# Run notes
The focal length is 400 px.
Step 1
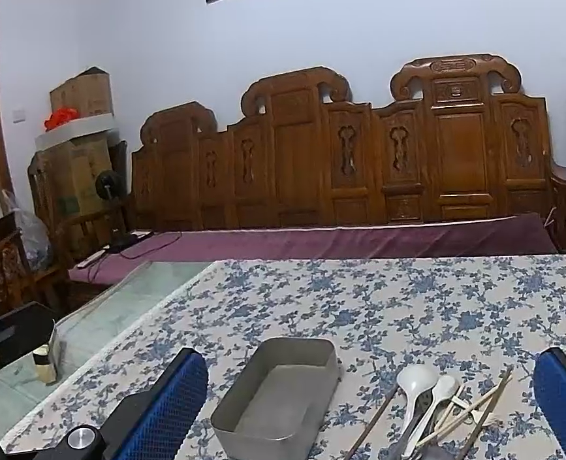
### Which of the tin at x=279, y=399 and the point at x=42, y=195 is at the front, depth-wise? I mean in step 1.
the tin at x=279, y=399

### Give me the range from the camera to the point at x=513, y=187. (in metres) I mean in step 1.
approx. 1.34 meters

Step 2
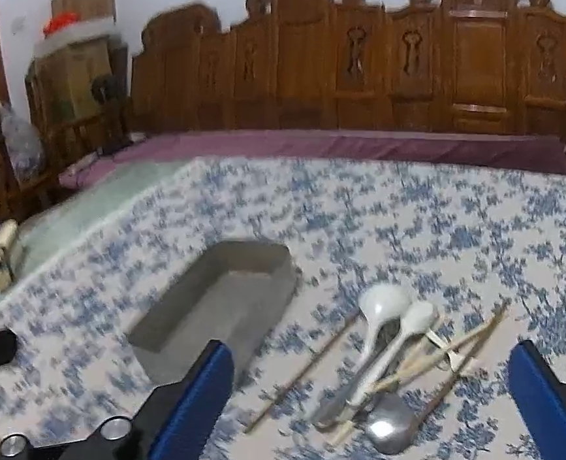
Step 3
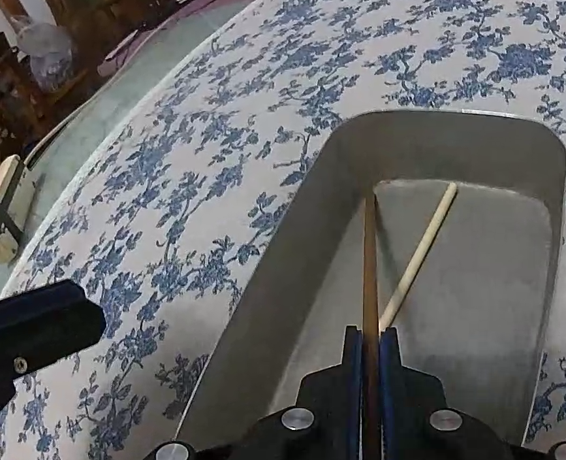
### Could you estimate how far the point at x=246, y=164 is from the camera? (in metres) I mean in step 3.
approx. 0.33 meters

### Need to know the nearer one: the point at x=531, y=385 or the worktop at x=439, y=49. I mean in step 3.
the point at x=531, y=385

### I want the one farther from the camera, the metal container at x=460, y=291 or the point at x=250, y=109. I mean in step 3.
the point at x=250, y=109

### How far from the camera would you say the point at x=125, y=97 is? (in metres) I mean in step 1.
approx. 2.24 meters

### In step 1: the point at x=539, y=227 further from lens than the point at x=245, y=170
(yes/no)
no

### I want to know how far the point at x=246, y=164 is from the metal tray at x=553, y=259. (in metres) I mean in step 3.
approx. 0.24 meters

